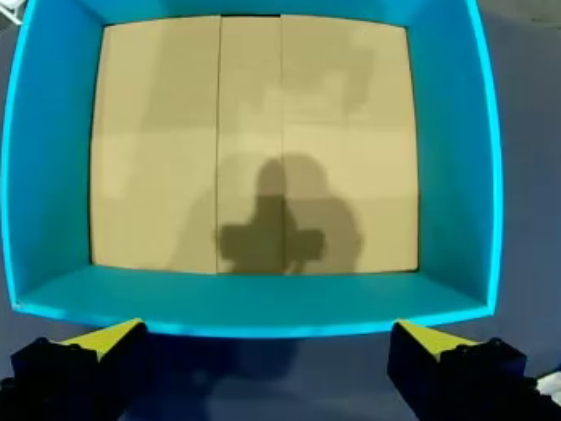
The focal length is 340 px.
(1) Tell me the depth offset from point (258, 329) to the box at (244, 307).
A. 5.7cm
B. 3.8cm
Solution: B
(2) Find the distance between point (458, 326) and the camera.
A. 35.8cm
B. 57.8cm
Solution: A
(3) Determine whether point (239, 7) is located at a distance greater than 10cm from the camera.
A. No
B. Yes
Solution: B
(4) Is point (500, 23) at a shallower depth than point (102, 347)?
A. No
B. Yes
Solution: A
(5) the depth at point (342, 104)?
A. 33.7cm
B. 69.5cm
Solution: A
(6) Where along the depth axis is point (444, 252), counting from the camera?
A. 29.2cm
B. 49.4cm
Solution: A
